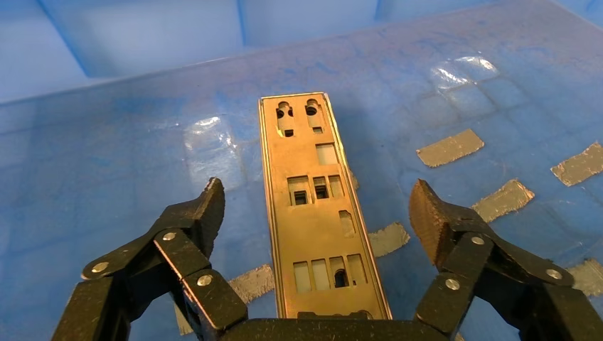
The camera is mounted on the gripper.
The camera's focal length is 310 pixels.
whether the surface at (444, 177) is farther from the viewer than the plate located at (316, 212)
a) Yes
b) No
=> a
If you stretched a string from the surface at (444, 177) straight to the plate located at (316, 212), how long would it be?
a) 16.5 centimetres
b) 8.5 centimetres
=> b
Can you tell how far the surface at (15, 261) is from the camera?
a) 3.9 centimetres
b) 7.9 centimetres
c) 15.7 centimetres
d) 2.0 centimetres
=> c
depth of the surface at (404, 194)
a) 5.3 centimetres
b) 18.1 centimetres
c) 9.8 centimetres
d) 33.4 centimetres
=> b
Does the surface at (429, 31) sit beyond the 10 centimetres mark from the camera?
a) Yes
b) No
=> a
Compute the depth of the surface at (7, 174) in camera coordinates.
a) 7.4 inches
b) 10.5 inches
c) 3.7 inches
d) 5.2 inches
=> a
